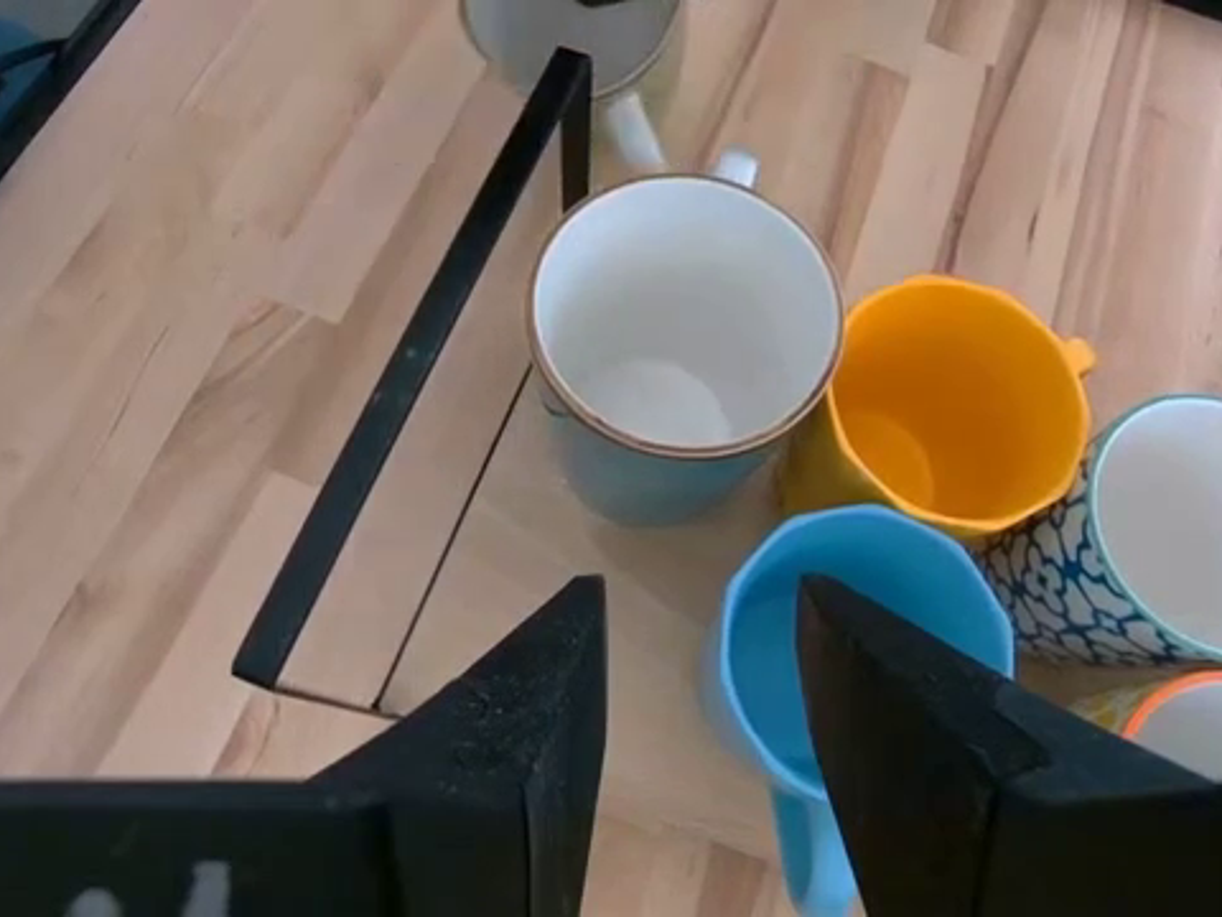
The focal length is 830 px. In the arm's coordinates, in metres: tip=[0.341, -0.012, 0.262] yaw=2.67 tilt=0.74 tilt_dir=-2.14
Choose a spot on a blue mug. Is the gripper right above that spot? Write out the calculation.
Blue mug: at (912, 576)
Where the gripper would land: (598, 733)
Gap right in the picture ≈ 0.096 m
Gap up in the picture ≈ 0.043 m
Picture right, in the arm's axes = (cos(yaw), sin(yaw)) = (cos(2.67), sin(2.67)) = (-0.891, 0.454)
Picture up, in the arm's axes = (-sin(yaw), cos(yaw)) = (-0.454, -0.891)
Move = gap right · picture right + gap up · picture up = 0.096 · (-0.891, 0.454) + 0.043 · (-0.454, -0.891) = (-0.105, 0.005) m
Target = tip + move = (0.341, -0.012) + (-0.105, 0.005) = (0.236, -0.007) m
Distance to move = √((-0.105)² + 0.005²) = 0.105 m
Lined up (within 0.02 m)? 0.105 ≥ 0.02, so no
